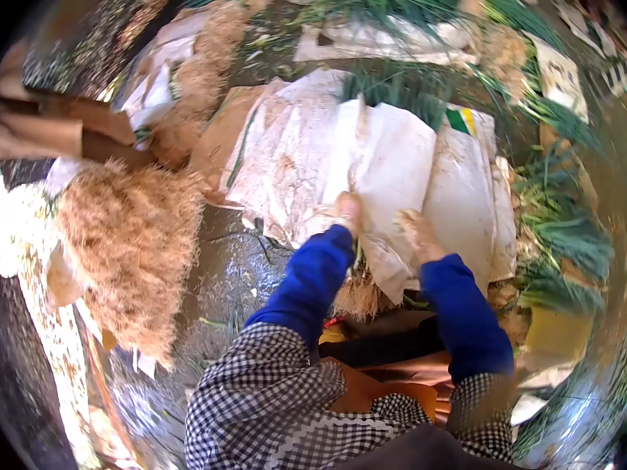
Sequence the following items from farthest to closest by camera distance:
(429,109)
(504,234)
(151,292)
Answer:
(151,292) → (429,109) → (504,234)

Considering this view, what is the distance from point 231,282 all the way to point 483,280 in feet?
2.944

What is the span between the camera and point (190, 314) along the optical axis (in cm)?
95.2

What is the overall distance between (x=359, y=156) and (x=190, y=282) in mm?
872

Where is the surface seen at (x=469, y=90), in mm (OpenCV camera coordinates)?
(637, -608, 707)

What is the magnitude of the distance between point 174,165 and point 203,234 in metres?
0.343

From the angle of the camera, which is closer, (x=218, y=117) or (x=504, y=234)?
(x=504, y=234)

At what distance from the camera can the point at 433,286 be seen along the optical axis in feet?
1.266

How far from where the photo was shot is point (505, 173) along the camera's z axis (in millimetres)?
543

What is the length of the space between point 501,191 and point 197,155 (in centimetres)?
118.2

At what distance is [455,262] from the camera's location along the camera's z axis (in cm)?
38.1

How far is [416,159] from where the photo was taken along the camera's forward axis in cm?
63.3

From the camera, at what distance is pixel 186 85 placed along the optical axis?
88.0 centimetres

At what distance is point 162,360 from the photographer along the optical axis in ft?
3.162

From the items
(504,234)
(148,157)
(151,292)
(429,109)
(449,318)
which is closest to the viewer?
(449,318)

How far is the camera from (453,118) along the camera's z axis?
73.3 centimetres

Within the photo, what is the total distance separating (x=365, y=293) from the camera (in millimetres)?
589

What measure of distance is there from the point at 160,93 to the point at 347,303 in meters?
1.285

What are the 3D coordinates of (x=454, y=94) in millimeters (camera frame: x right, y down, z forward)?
(549, -561, 710)

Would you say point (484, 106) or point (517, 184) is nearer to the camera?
point (517, 184)

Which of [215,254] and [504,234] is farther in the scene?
[215,254]

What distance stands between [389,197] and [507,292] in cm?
49.7

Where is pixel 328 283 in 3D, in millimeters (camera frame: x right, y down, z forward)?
(26, 86, 424)
